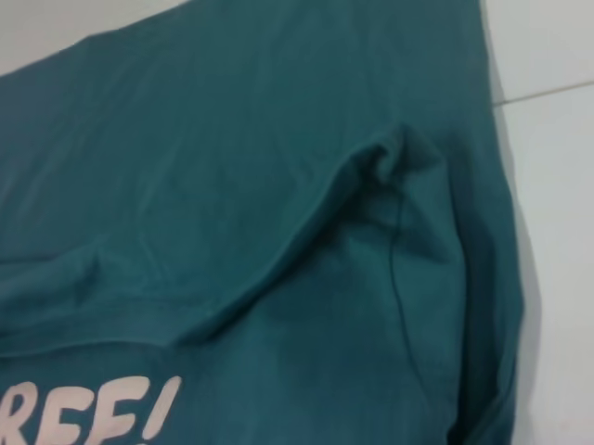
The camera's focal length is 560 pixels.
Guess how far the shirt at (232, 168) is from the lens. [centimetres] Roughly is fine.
38 cm
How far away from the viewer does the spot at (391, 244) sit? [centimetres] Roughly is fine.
30 cm
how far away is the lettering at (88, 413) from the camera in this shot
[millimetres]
324 mm
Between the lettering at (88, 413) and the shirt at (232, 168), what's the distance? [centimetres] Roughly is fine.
18 cm
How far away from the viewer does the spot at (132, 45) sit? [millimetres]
527 mm
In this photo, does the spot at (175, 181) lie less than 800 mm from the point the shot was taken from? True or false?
true
